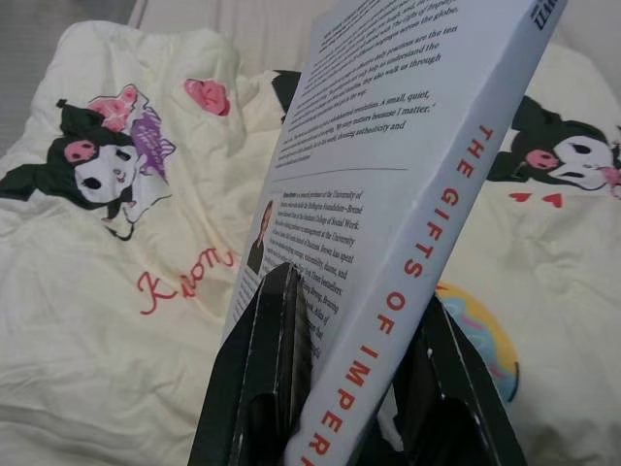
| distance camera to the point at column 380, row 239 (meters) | 0.080 |
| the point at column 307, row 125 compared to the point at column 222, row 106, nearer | point at column 307, row 125 |
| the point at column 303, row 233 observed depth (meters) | 0.132 |
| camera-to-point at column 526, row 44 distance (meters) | 0.078 |
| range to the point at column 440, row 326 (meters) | 0.075 |
